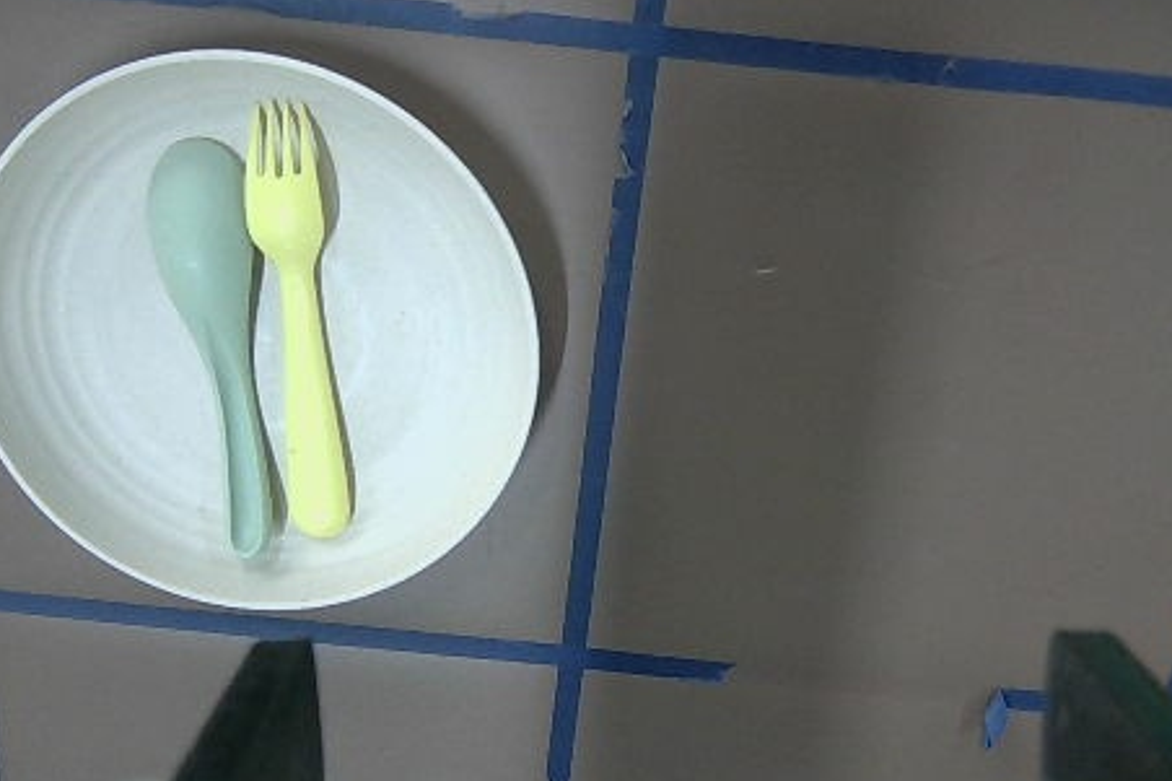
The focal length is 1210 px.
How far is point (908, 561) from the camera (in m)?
0.46
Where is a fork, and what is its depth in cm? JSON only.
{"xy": [286, 190], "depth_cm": 40.2}
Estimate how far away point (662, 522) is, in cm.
45.8
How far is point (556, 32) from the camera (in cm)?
40.0
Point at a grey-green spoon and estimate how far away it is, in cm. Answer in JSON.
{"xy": [198, 237], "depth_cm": 40.6}
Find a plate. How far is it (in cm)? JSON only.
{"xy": [89, 387], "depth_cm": 43.7}
